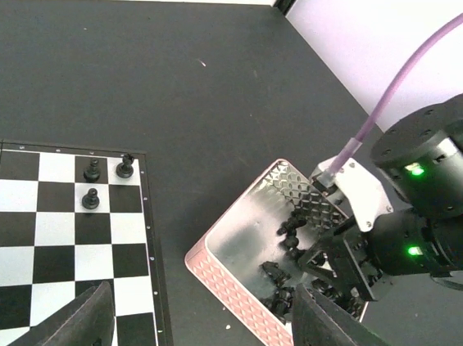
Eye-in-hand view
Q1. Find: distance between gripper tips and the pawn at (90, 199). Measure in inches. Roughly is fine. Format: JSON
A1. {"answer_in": 9}

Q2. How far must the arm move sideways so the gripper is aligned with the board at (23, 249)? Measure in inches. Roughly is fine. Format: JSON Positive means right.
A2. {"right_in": -6}

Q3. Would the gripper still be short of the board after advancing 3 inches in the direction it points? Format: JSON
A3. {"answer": true}

